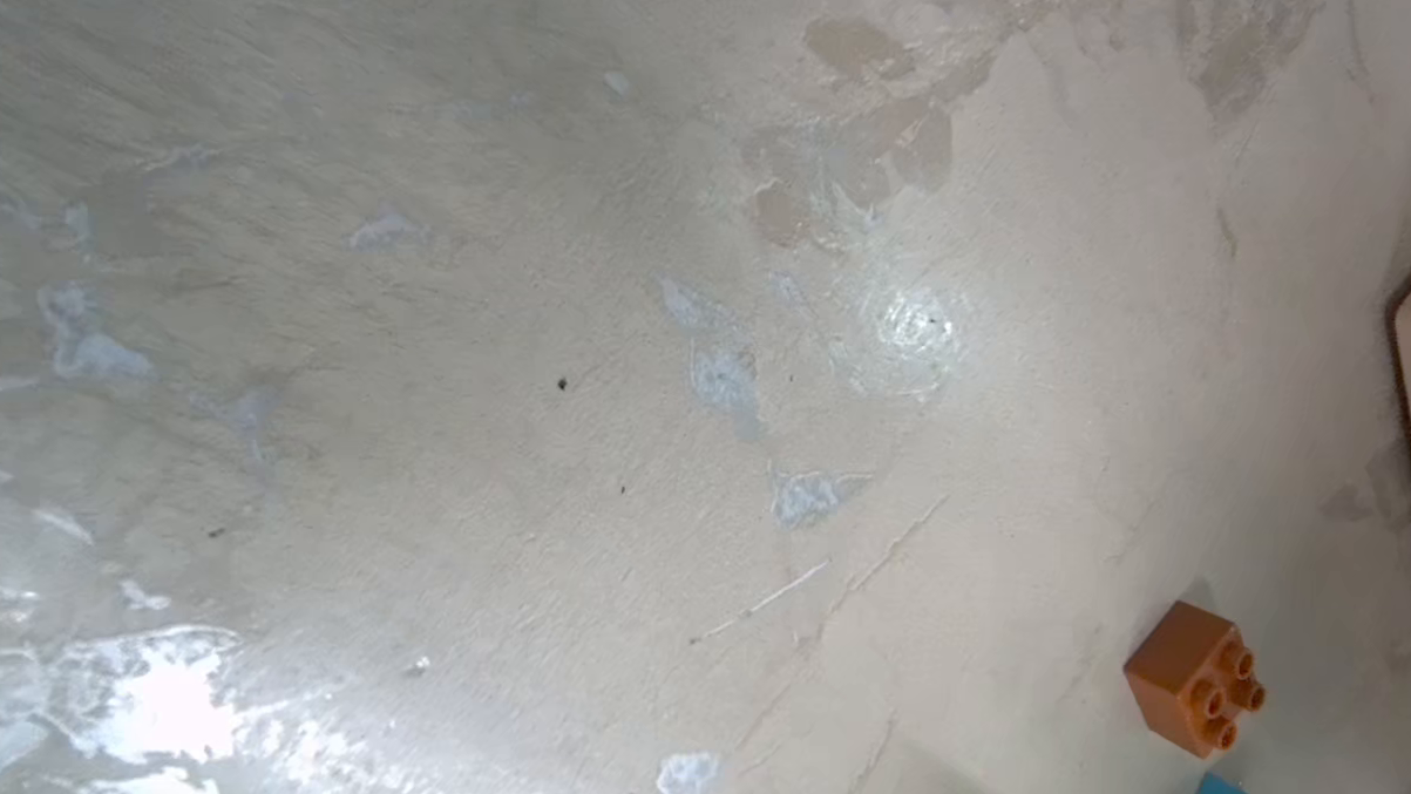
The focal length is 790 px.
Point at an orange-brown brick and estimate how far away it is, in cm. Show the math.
Pixel: (1187, 671)
Edge pixels: (1156, 734), (1237, 628)
Size in pixels = sqrt((1237 - 1156)^2 + (734 - 628)^2) = 133 px
Real size ≈ 4.0 cm
Depth = focal length * real size / size in pixels = 790 * 4.0 / 133 = 23.8 cm
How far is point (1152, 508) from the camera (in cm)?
24.3
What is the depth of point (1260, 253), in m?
0.24
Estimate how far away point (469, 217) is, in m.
0.14
